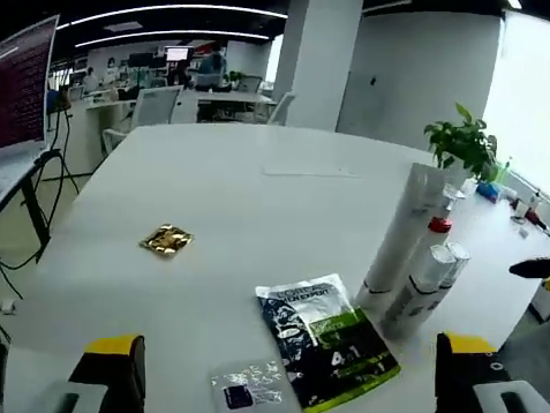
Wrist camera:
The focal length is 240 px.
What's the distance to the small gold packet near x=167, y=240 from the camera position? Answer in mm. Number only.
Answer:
335
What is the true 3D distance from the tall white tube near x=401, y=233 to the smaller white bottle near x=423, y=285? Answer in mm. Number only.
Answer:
57
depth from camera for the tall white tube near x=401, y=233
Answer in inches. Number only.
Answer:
8.5
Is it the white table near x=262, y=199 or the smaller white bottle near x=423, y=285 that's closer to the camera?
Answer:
smaller white bottle
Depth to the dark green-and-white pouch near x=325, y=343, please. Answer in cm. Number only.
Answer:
22.1
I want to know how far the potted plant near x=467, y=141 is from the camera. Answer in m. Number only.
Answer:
0.748
